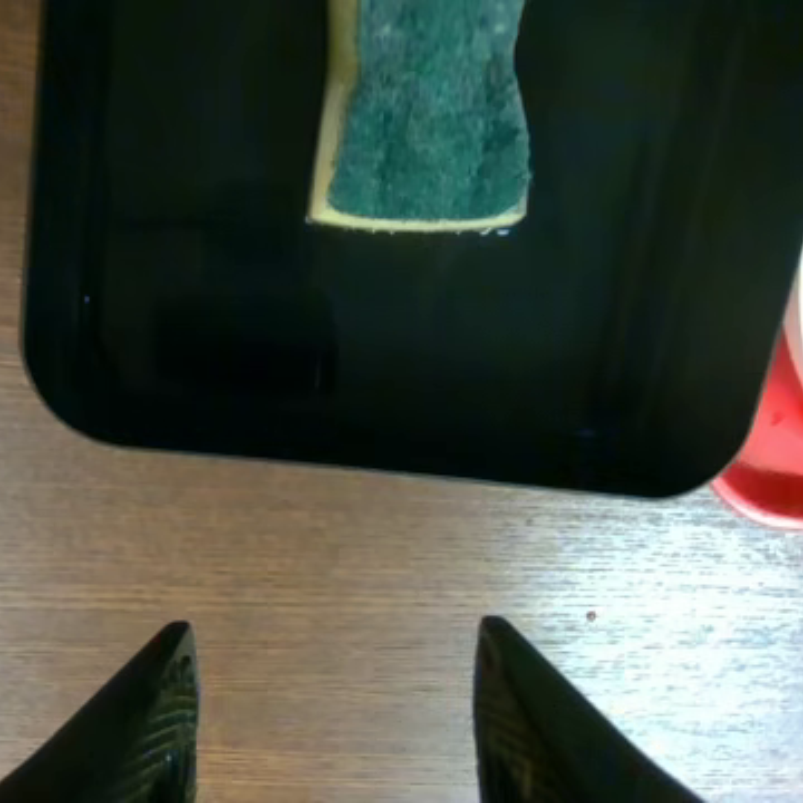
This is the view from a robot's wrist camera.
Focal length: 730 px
**Question:** Is the target, the sponge at x=420, y=163, left or right of where the fingers are? Tell me briefly.
**Answer:** Relative to the gripper, the sponge at x=420, y=163 is on the right.

**Question:** Is the gripper going to be short of the red tray at x=792, y=482 even after moving 7 cm in the direction it points? True or false?
**Answer:** True.

**Question:** What's the forward offset of the black tray at x=534, y=355 from the fingertips along the tool axis (centimetres)? No need to be exact. Tell me briefly.
**Answer:** The approach depth from the fingertips to the black tray at x=534, y=355 is about 14 cm.

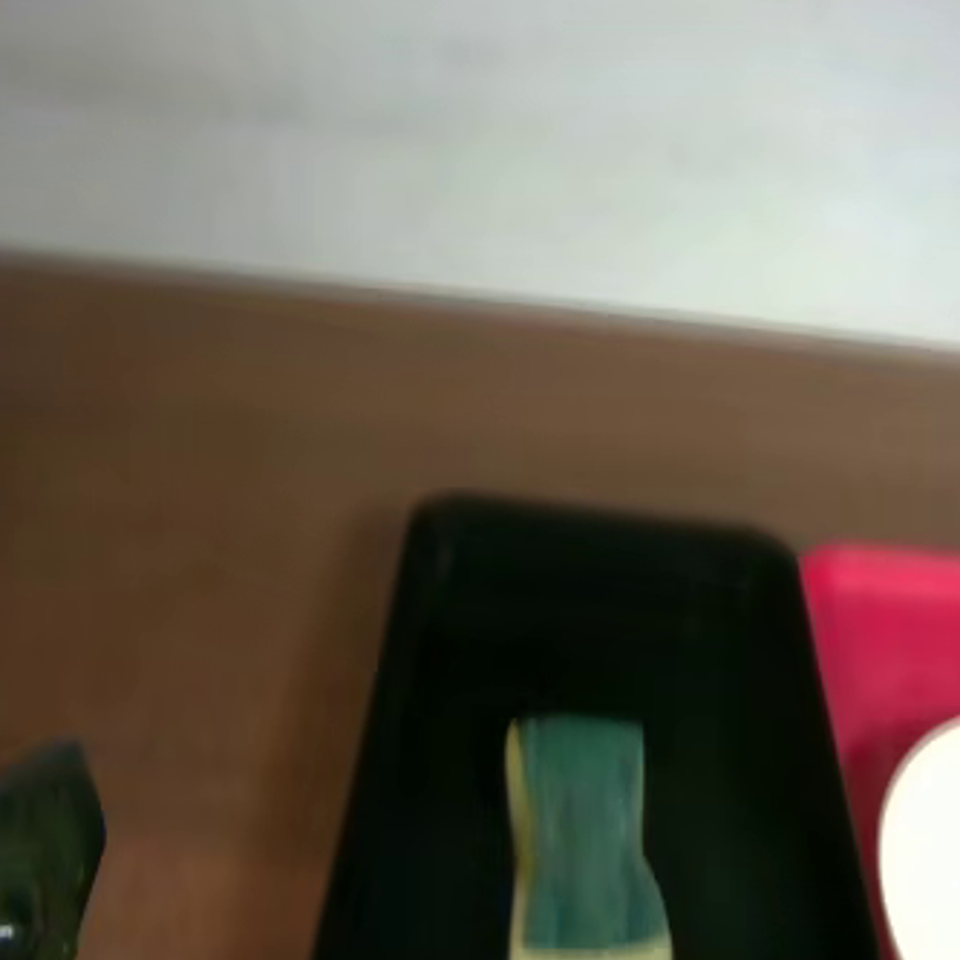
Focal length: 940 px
**Question:** Is the target, the red tray at x=955, y=635, left or right of where the fingers are? Tell me briefly.
**Answer:** Relative to the gripper, the red tray at x=955, y=635 is on the right.

**Question:** Is the gripper going to be short of the sponge at x=592, y=903 even after moving 10 cm in the direction it points? True or false?
**Answer:** True.

**Question:** What's the forward offset of the black tray at x=572, y=612 from the fingertips along the tool axis (centimetres)? No need to be exact. Tell me briefly.
**Answer:** The approach depth from the fingertips to the black tray at x=572, y=612 is about 31 cm.

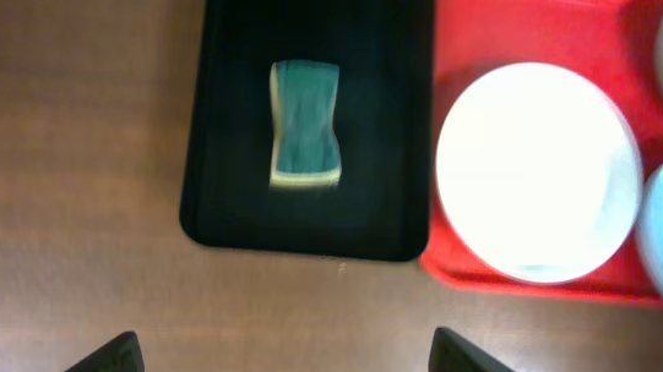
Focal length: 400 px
**Question:** Is the target, the sponge at x=303, y=82, left or right of where the fingers are? Tell me briefly.
**Answer:** Relative to the gripper, the sponge at x=303, y=82 is on the right.

**Question:** Is the gripper going to be short of the black tray at x=354, y=28 even after moving 70 cm in the direction it points? True or false?
**Answer:** False.

**Question:** What's the forward offset of the sponge at x=303, y=82 from the fingertips along the tool axis (centimetres)? No need to be exact. Tell me briefly.
**Answer:** The approach depth from the fingertips to the sponge at x=303, y=82 is about 25 cm.

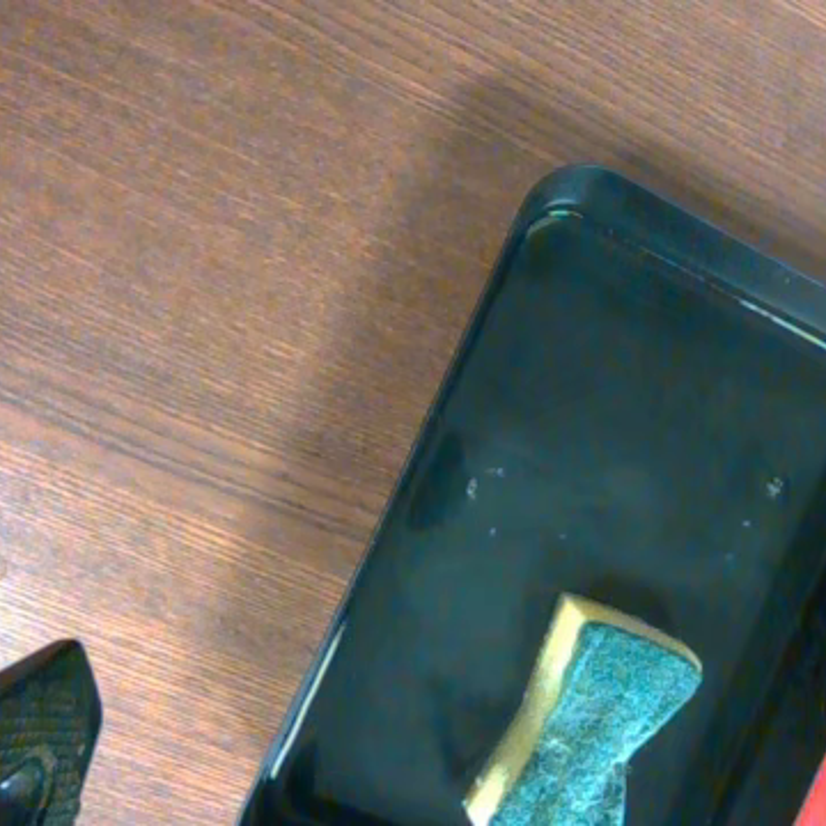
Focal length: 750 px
**Question:** Is the target, the black tray at x=698, y=432, left or right of where the fingers are? Tell me briefly.
**Answer:** Relative to the gripper, the black tray at x=698, y=432 is on the right.

**Question:** Is the gripper going to be short of the black tray at x=698, y=432 even after moving 8 cm in the direction it points? True or false?
**Answer:** True.

